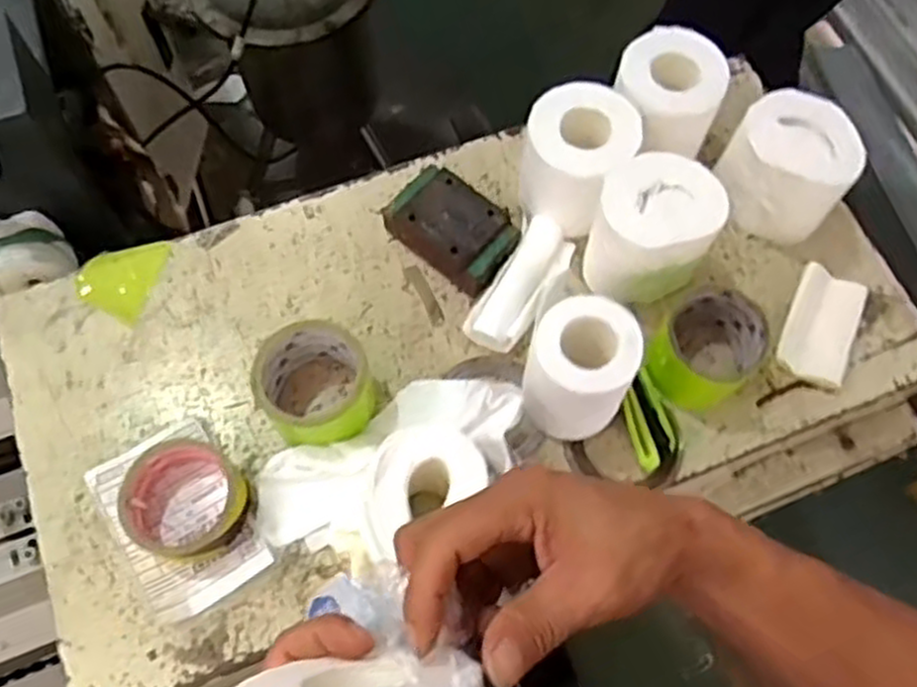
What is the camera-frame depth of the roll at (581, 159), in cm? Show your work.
Opposite edges: (610, 87), (531, 215)
Physical size across the line of sight ≈ 13.5 cm
Apparent size = √((610 − 531)² + (215 − 87)²) = 150 px
Focal length ≈ 790 px
Distance from the camera = focal length × physical size ÷ apparent size = 790 × 13.5 ÷ 150 = 71.1 cm
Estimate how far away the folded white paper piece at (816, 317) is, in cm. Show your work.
Opposite edges: (839, 278), (805, 382)
Physical size across the line of sight ≈ 9.7 cm
Apparent size = √((839 − 805)² + (382 − 278)²) = 109 px
Distance from the camera = focal length × physical size ÷ apparent size = 790 × 9.7 ÷ 109 = 70.3 cm
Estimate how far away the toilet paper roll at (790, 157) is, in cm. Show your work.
Opposite edges: (833, 102), (740, 227)
Physical size across the line of sight ≈ 13.8 cm
Apparent size = √((833 − 740)² + (227 − 102)²) = 156 px
Distance from the camera = focal length × physical size ÷ apparent size = 790 × 13.8 ÷ 156 = 69.9 cm
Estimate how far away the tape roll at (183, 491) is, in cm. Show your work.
Opposite edges: (117, 498), (250, 498)
Physical size across the line of sight ≈ 10.6 cm
Apparent size = 250 − 117 = 133 px
Distance from the camera = focal length × physical size ÷ apparent size = 790 × 10.6 ÷ 133 = 63.0 cm
